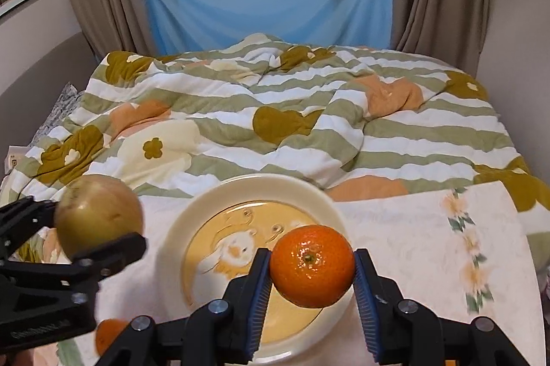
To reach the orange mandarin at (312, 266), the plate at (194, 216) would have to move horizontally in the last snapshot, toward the right.
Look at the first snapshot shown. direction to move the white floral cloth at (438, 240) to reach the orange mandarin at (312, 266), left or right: left
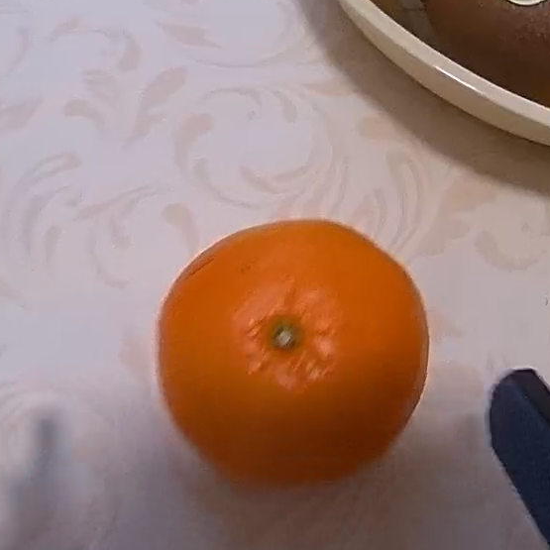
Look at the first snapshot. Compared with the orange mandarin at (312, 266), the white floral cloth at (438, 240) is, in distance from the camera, farther.
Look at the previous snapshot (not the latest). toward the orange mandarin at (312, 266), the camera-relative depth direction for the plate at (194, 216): closer
